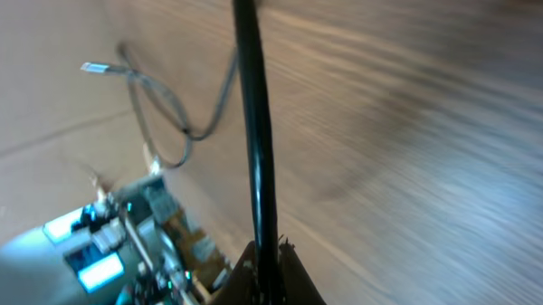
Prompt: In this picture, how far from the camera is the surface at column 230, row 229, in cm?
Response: 43.3

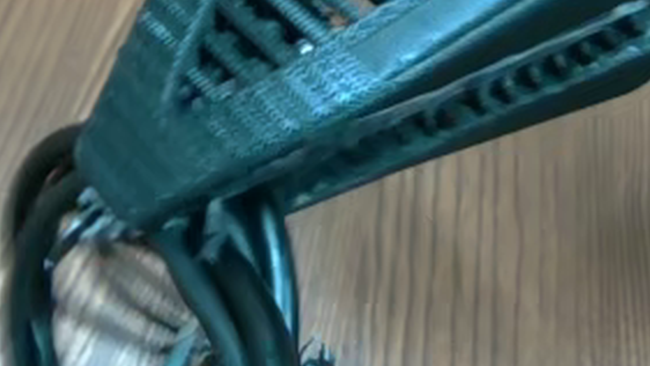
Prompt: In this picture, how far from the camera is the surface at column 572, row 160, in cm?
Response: 39.1

